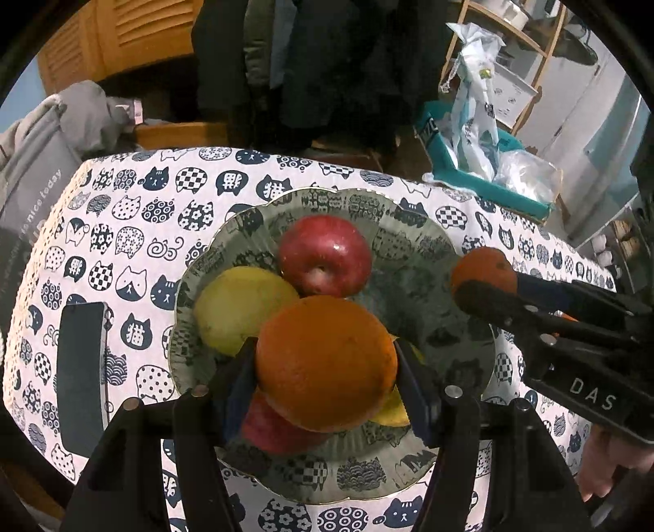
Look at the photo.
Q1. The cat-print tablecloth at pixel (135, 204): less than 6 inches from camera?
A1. no

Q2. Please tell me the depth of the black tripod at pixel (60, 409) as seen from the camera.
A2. black tripod not found

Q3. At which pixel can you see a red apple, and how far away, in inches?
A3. (325, 256), 6.8 inches

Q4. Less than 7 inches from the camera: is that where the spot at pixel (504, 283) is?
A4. yes

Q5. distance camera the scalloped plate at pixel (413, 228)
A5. approx. 8.6 inches

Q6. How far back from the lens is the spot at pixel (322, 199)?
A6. approx. 9.1 inches

